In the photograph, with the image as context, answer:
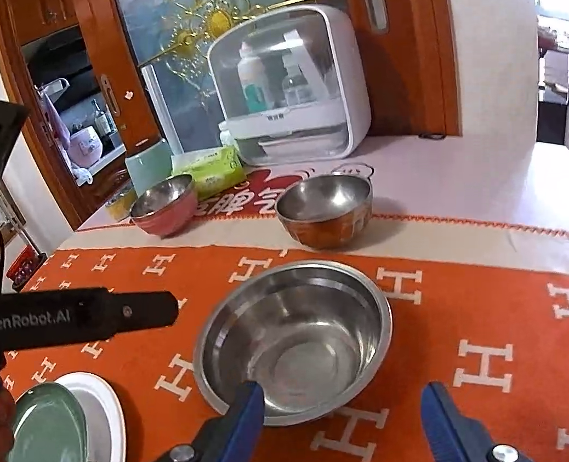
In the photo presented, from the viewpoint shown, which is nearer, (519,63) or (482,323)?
(482,323)

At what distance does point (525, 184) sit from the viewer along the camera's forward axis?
388mm

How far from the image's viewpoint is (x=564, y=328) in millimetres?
198

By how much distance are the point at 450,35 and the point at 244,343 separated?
0.601 metres

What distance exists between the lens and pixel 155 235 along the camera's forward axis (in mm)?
566

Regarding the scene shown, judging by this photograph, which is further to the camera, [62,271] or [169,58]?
[169,58]

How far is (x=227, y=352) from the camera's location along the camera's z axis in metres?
0.267

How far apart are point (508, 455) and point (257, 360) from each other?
0.795 ft

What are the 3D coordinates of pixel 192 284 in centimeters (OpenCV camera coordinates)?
(-11.8, 6.3, 40.9)

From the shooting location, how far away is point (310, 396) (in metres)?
0.232

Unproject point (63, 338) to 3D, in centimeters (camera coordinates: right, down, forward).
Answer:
(-8.1, 3.2, 9.7)

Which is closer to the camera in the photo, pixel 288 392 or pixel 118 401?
pixel 288 392

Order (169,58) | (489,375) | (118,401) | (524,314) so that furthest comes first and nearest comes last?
1. (169,58)
2. (118,401)
3. (524,314)
4. (489,375)

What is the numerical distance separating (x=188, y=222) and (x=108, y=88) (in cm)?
74.2

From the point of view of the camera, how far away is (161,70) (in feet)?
2.681

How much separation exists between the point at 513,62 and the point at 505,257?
16.86 inches

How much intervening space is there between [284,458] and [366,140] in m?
0.597

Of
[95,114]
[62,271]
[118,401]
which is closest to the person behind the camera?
[118,401]

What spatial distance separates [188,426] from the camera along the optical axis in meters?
0.240

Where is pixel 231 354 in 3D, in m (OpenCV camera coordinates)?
(-0.047, 0.102, 0.269)

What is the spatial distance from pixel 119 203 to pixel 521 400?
0.783 metres

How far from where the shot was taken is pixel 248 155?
674mm

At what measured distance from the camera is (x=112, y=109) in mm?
986
